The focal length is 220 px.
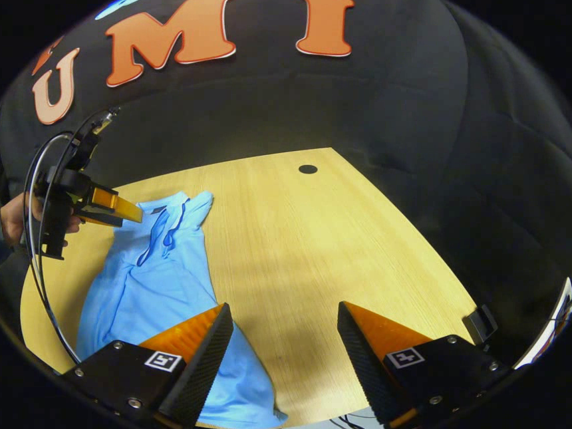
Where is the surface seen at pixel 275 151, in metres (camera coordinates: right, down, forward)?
(-0.031, -0.220, 0.639)

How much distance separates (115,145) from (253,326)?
2.132ft

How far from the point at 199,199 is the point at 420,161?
681 mm

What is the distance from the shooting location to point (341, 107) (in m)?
0.535

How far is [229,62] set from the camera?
0.375 metres

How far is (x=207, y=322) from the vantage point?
110 mm

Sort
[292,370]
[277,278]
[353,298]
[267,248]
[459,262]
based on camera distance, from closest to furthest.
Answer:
[292,370]
[353,298]
[277,278]
[267,248]
[459,262]

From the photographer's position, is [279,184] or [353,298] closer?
[353,298]

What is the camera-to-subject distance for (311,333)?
9.18 inches

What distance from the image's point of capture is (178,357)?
0.064 meters

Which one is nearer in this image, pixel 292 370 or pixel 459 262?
pixel 292 370

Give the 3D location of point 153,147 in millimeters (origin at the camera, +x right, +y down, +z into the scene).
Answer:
(-387, -223, 513)

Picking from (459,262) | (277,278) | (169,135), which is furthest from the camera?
(459,262)

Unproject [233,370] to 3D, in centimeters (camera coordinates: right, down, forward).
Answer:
(-6.1, 21.2, 18.4)

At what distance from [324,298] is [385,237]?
177mm

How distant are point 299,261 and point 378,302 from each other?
0.142 m

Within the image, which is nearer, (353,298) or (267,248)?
(353,298)

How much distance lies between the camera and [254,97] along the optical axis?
473mm

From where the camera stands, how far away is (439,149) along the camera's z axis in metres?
0.539

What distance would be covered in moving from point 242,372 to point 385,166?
29.12 inches

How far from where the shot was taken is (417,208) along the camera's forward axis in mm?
715

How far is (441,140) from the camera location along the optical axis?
514 millimetres

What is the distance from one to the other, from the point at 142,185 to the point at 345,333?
68.7 centimetres
